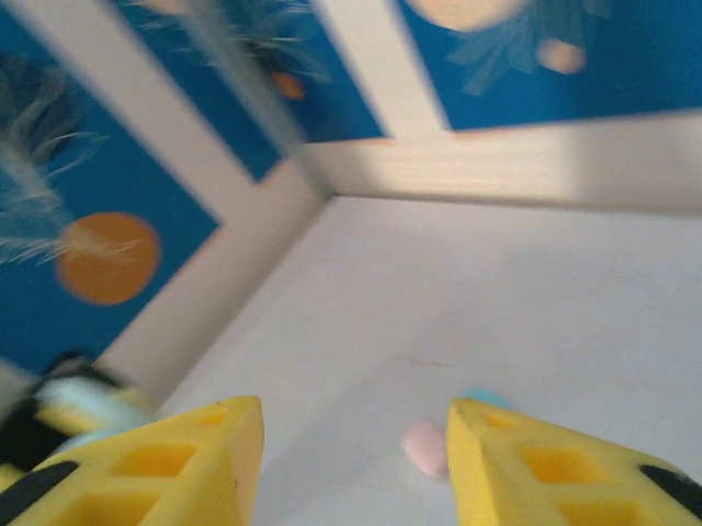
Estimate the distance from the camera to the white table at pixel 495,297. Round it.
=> Roughly 57 cm
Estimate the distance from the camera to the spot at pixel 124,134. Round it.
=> Roughly 73 cm
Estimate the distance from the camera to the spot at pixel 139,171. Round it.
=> Roughly 76 cm
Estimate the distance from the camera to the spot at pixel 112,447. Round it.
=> Roughly 7 cm
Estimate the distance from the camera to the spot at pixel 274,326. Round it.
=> Roughly 77 cm
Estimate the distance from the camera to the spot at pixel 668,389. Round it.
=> Roughly 40 cm
